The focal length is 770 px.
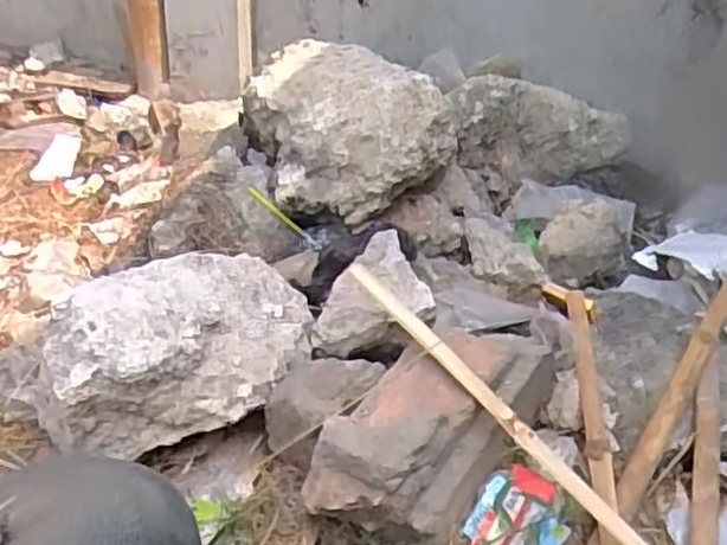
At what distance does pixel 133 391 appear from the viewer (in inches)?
33.57

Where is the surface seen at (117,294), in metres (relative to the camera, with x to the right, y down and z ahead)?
(-0.294, 0.026, 0.921)

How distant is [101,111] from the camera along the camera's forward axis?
1575 millimetres

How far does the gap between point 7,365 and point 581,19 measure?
44.38 inches

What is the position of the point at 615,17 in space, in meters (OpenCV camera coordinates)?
(0.456, -0.463, 1.396)

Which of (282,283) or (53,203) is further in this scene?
(53,203)

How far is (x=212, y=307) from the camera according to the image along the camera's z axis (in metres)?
0.974

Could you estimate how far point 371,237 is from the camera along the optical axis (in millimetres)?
1148

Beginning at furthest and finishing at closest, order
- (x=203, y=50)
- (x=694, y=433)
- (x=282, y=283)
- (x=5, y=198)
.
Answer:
(x=203, y=50), (x=5, y=198), (x=282, y=283), (x=694, y=433)

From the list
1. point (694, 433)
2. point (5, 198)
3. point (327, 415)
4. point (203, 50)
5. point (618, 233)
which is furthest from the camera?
point (203, 50)

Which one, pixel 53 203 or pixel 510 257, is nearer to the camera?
pixel 510 257

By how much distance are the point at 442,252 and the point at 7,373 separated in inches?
26.63

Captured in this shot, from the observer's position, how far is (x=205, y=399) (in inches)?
35.74

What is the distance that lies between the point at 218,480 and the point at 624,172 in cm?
91.5

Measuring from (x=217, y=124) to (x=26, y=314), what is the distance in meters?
0.525

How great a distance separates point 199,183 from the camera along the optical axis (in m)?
1.265

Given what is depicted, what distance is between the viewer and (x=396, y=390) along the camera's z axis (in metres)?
0.923

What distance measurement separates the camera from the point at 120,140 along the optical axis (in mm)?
1516

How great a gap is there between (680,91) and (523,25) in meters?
0.317

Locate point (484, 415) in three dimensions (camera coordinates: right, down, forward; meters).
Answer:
(0.142, 0.167, 0.902)

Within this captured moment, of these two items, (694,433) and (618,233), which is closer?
(694,433)

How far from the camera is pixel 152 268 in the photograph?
102.1 cm

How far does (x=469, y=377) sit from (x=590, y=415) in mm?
201
